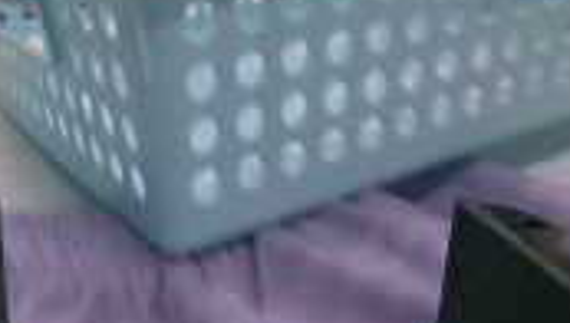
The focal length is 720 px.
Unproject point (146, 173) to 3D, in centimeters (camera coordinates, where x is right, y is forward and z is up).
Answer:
(-4.4, 22.3, -0.4)

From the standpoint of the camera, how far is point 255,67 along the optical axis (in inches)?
8.58

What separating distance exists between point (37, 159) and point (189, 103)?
12.7cm

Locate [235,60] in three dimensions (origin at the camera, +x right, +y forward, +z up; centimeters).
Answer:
(-1.5, 21.3, 2.9)

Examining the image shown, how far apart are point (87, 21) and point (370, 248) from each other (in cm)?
11.8

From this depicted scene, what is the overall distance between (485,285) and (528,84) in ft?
0.70

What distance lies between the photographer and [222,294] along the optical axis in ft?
0.75

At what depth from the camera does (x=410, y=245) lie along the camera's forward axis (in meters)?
0.25

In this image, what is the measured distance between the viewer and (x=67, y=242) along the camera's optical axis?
0.25 meters

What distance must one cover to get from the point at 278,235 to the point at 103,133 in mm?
69

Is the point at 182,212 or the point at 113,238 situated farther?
the point at 113,238

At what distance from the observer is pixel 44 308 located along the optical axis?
0.22m

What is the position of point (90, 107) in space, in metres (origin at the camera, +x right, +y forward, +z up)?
(-0.067, 0.241, 0.019)

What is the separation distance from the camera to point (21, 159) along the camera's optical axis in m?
0.30

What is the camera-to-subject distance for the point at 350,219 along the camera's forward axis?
0.26m

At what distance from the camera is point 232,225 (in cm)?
23.8

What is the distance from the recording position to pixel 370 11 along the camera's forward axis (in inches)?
9.25

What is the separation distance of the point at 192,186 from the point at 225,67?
0.125 feet

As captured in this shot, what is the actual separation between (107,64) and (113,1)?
0.02 m
